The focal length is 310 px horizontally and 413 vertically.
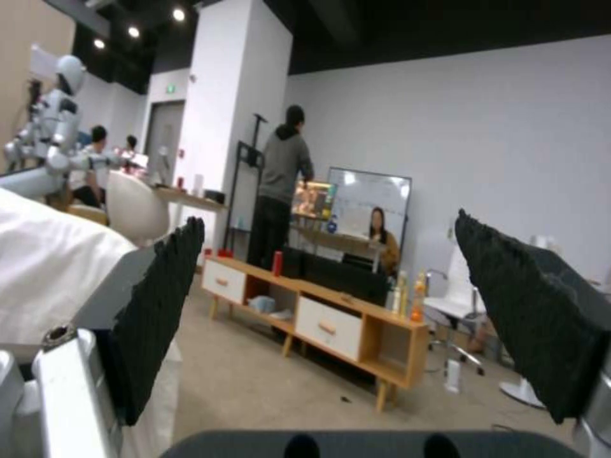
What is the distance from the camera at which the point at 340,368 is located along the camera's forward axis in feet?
6.679

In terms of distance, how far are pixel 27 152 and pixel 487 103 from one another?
4.948 meters

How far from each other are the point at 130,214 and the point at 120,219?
0.101 metres

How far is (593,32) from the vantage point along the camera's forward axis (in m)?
3.727

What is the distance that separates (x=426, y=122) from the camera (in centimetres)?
460.0

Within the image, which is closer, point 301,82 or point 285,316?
point 285,316

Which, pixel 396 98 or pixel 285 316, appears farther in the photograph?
pixel 396 98

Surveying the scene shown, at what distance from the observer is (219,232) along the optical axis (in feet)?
13.109

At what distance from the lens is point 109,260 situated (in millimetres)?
664

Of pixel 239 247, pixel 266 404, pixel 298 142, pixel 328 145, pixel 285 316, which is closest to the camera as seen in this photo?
pixel 266 404

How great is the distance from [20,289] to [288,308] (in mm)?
1697

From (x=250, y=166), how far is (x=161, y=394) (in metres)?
3.879

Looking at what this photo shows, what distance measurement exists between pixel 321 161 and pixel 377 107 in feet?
3.803

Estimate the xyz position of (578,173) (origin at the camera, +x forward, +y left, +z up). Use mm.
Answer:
(3555, -3088, 446)

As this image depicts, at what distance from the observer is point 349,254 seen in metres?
3.371

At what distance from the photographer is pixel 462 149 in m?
4.276

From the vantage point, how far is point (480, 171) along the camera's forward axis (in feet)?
13.508

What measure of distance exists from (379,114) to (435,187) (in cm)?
132.2

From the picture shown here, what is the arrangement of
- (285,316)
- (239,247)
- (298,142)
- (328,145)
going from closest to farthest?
(285,316) → (298,142) → (239,247) → (328,145)

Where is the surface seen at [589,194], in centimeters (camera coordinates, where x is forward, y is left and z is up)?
(348.0, -314.1, 26.4)

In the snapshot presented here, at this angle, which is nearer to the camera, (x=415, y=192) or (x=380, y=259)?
(x=380, y=259)

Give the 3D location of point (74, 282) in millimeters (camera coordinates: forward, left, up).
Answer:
(609, 467, -84)

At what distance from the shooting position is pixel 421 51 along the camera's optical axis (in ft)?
15.770
